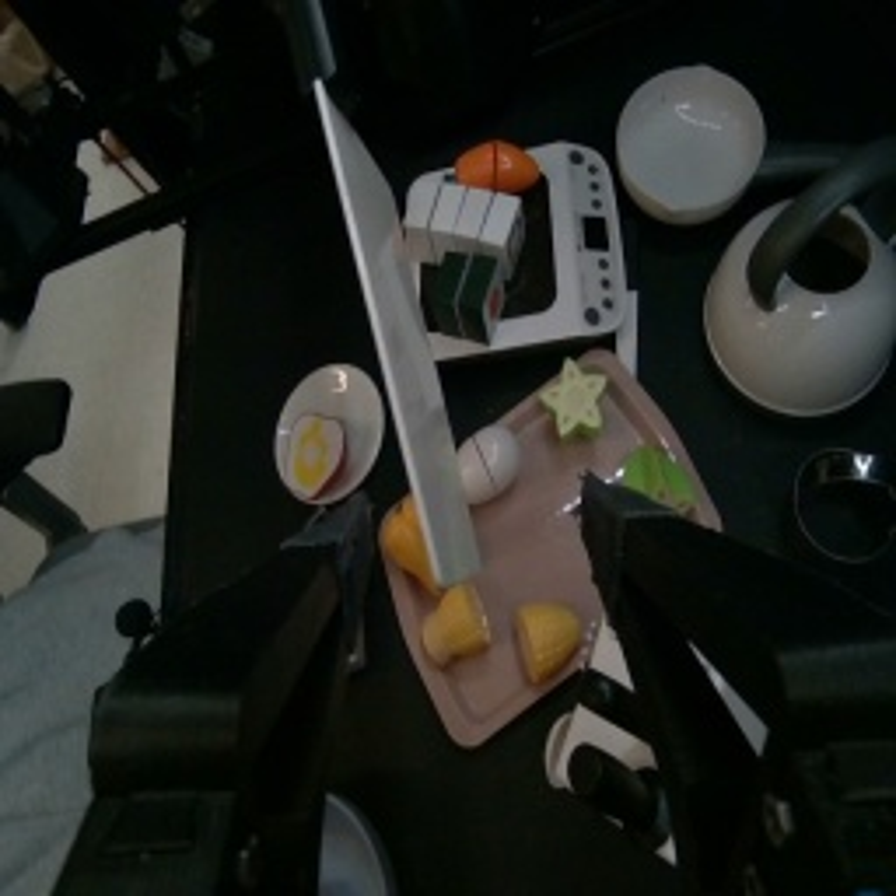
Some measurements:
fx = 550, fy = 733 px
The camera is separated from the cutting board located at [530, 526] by 407 millimetres.
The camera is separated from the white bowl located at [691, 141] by 460 millimetres.
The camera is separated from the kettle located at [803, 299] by 349 millimetres.
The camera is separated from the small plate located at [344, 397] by 479 millimetres.
